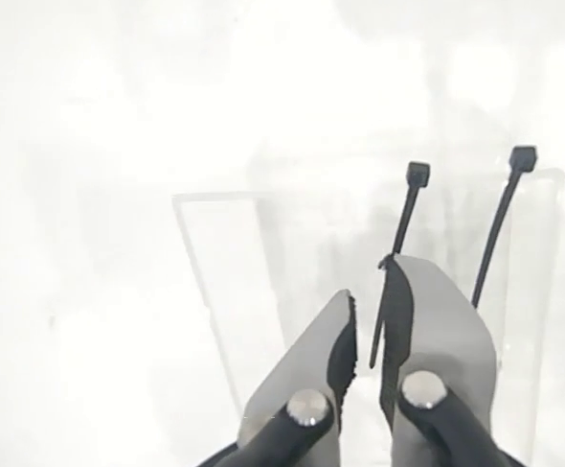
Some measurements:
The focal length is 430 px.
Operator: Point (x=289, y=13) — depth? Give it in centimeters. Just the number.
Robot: 13.2
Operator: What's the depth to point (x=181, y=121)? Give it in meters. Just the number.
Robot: 0.157
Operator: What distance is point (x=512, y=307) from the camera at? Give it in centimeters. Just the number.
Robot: 13.4
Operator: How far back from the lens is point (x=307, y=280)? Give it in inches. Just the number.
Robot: 6.3
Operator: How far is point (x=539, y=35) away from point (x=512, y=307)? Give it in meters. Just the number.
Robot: 0.084
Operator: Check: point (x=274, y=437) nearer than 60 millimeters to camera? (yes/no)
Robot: No.
